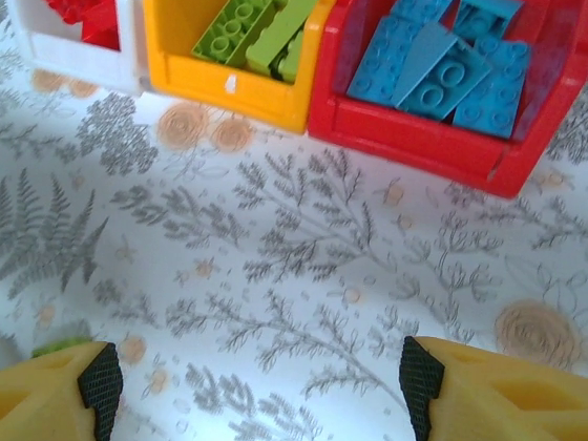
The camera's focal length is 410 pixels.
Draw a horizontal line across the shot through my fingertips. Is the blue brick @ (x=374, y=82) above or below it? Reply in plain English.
The blue brick @ (x=374, y=82) appears above the fingertips in the shot.

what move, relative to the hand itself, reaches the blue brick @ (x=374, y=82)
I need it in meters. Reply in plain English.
0.075 m to the right, 0.031 m up and 0.195 m forward, relative to the hand.

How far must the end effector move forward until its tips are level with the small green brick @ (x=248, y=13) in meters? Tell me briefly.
Roughly 0.267 m ahead of the tips.

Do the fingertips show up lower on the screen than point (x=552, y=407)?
No.

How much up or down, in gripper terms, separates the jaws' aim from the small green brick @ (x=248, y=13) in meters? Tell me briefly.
0.071 m up in the wrist view.

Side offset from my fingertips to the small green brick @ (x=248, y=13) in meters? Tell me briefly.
0.004 m to the left, more or less.

